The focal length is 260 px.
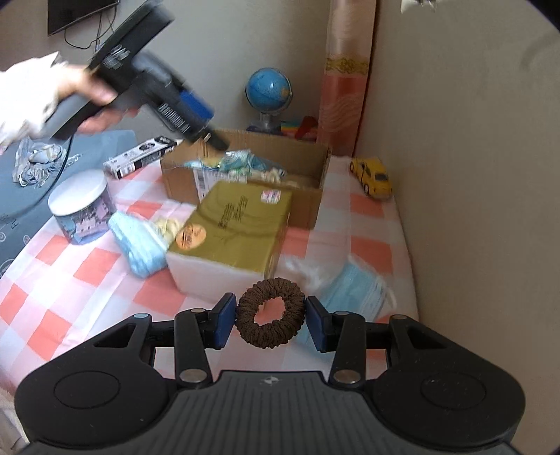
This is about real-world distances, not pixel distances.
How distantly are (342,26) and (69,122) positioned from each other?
0.804 metres

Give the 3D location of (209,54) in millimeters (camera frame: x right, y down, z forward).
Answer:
(-313, -942, 1061)

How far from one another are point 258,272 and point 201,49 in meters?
1.345

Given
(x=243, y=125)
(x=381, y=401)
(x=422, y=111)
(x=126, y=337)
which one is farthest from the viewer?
(x=243, y=125)

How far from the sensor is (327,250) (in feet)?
1.034

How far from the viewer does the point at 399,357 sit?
0.062 meters

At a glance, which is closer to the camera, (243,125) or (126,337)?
(126,337)

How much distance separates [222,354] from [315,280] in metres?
0.109

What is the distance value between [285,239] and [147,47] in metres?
1.457

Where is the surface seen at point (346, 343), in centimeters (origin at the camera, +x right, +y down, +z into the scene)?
(2.4, 3.3, 7.5)

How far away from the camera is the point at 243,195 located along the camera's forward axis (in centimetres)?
28.7

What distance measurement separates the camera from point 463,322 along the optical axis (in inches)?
6.78

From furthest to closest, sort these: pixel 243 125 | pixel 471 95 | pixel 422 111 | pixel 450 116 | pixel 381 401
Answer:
pixel 243 125 → pixel 422 111 → pixel 450 116 → pixel 471 95 → pixel 381 401

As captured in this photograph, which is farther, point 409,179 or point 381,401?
point 409,179

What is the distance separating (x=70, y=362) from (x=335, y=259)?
0.288 meters

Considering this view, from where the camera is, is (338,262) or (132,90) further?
(338,262)

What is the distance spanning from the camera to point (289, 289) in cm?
14.8

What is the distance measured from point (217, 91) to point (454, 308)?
1.388 meters

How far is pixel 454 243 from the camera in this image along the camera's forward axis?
0.216 meters

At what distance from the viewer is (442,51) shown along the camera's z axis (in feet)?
0.731

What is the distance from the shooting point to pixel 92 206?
28.9 centimetres

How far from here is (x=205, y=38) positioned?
0.999m

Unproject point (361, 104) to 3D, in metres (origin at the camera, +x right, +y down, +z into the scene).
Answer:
(0.313, -0.466, 0.774)
